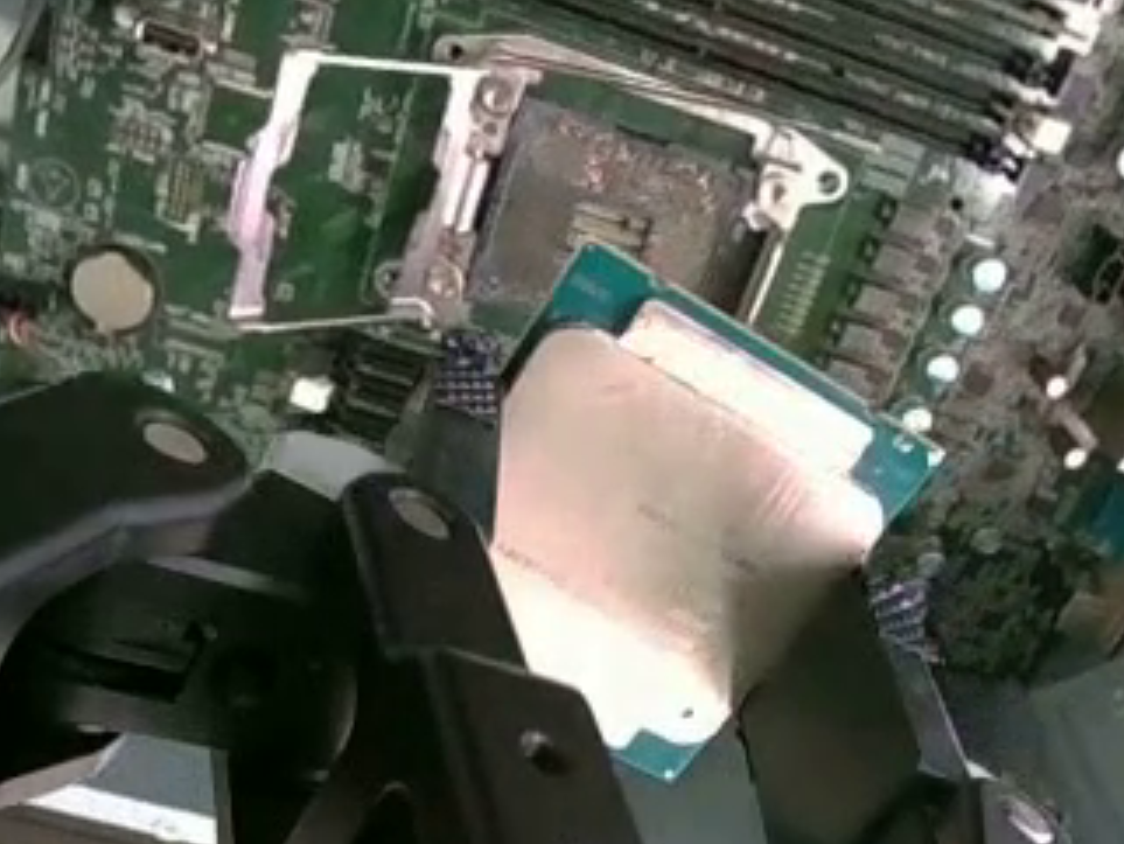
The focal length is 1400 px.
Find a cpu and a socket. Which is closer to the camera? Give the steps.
Cpu: at (663, 541), depth ≈ 14.7 cm
Socket: at (625, 204), depth ≈ 33.6 cm
Depths: 14.7 < 33.6
Closer to the camera: cpu
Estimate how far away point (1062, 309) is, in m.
0.351
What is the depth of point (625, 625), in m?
0.153
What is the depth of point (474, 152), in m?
0.327
